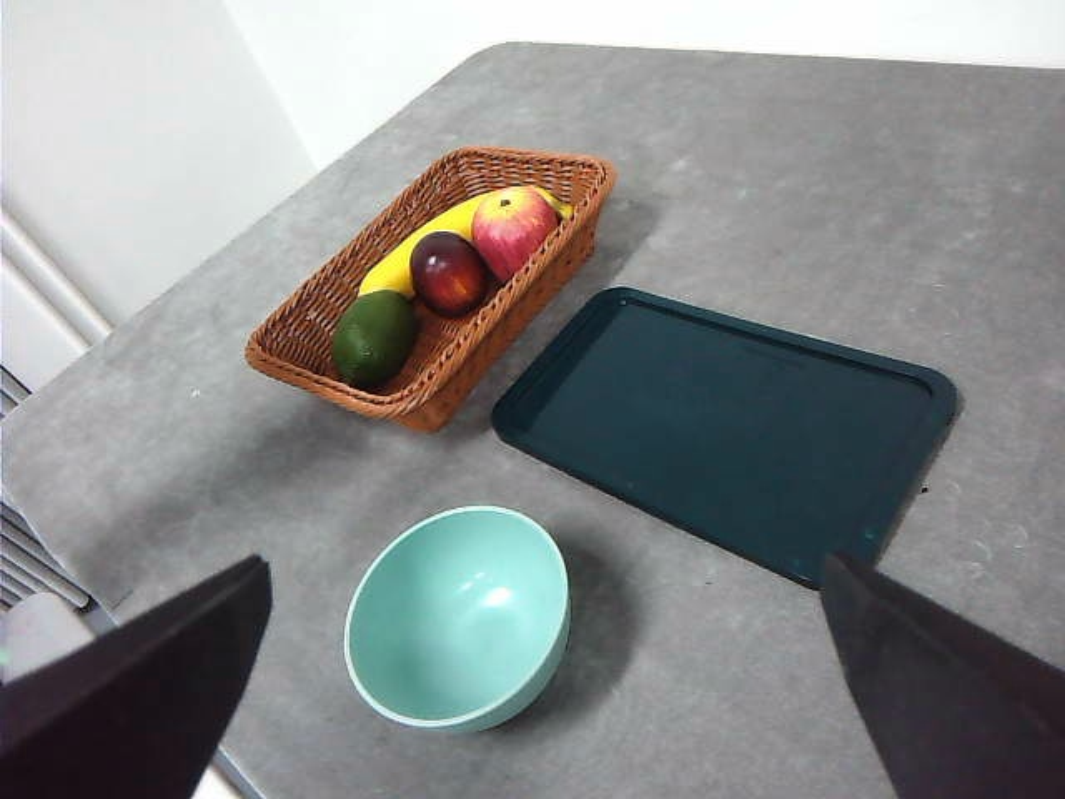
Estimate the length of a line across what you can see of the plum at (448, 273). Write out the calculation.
Physical size: about 5.9 cm
Opposite edges: (421, 301), (473, 249)
Size in the image = sqrt((473 - 421)^2 + (301 - 249)^2) = 74 px
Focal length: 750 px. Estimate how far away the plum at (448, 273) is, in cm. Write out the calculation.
Distance = focal length * physical size / size in the image = 750 * 5.9 / 74 = 59.8 cm
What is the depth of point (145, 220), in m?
1.391
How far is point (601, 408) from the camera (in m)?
0.520
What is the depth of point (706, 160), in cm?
70.2
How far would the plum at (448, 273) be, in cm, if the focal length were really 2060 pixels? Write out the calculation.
Distance = focal length * physical size / size in the image = 2060 * 5.9 / 74 = 164.2 cm
